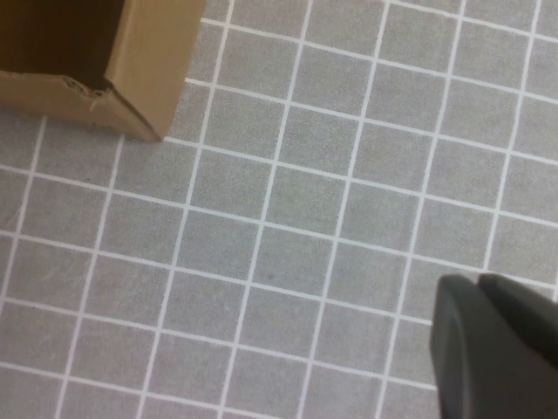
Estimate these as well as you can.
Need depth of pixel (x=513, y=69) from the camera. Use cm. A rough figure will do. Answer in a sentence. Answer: Measured from the camera, pixel (x=513, y=69) is 34 centimetres away.
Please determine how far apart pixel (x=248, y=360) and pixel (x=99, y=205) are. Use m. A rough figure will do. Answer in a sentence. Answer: The straight-line distance between pixel (x=248, y=360) and pixel (x=99, y=205) is 0.13 metres.
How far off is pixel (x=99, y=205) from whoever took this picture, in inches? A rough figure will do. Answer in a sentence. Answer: Pixel (x=99, y=205) is at a depth of 13 inches.
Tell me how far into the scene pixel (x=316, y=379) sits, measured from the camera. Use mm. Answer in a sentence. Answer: Relative to the camera, pixel (x=316, y=379) sits at a depth of 327 millimetres.
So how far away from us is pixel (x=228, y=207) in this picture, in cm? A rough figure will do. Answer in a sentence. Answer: In this image, the depth of pixel (x=228, y=207) is roughly 33 centimetres.
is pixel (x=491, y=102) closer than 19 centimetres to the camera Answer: no
